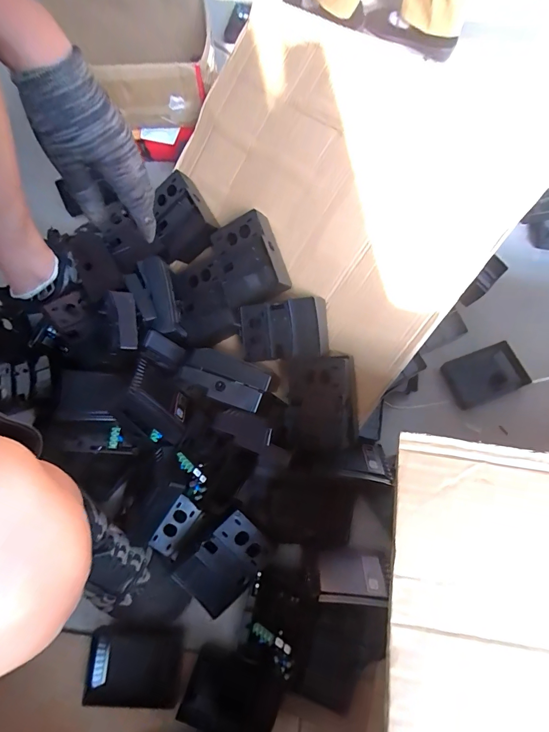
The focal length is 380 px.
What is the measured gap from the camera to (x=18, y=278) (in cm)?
61.1

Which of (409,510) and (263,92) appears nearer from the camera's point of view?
(409,510)

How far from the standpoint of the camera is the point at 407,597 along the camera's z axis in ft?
0.870

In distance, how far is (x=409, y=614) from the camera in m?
0.261

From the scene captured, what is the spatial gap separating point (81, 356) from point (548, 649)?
26.00 inches

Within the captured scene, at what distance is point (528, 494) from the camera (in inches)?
11.25

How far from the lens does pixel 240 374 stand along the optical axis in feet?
1.770

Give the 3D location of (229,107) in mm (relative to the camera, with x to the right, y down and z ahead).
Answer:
(-80, -460, 680)

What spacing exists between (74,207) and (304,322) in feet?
1.954

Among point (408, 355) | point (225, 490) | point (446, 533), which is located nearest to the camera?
point (446, 533)

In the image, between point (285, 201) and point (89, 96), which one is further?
point (285, 201)

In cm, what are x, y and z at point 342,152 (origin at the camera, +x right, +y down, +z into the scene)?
(9.2, -29.1, 52.2)

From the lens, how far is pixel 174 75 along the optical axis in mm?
720

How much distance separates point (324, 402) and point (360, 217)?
0.260 meters

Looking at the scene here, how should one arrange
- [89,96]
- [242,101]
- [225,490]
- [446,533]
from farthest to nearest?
[242,101], [225,490], [89,96], [446,533]

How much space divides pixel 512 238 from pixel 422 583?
0.723 meters

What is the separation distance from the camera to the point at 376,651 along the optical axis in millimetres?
498

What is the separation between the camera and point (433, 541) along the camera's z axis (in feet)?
0.906

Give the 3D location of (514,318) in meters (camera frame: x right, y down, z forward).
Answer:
(0.461, -0.092, 0.735)

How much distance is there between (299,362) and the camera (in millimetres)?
542

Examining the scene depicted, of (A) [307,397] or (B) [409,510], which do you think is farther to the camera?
(A) [307,397]

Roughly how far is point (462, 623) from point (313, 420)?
310mm

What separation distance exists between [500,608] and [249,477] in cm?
37.3
